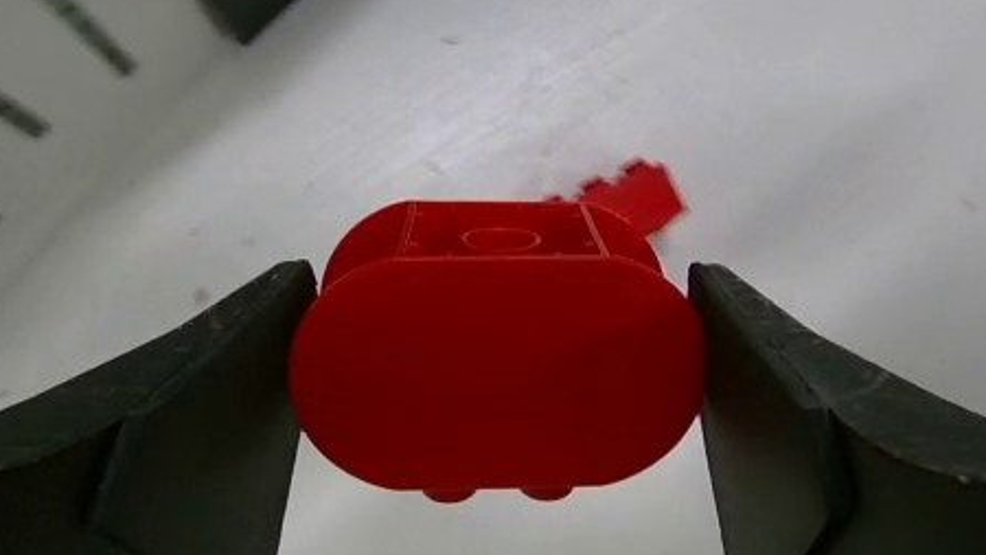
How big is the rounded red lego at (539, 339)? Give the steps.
Real span ~ 5.8 cm
Opposite edges: (292, 382), (696, 313)
Apparent span = sqrt((696 - 292)**2 + (382 - 313)**2) = 410 px
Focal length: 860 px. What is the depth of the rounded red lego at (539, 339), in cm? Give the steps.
Depth = focal length * real span / apparent span = 860 * 5.8 / 410 = 12.2 cm
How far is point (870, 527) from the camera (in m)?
0.07
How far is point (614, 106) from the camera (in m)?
0.33
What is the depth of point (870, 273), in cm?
32.1
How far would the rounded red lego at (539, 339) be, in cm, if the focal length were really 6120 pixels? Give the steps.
Depth = focal length * real span / apparent span = 6120 * 5.8 / 410 = 86.6 cm
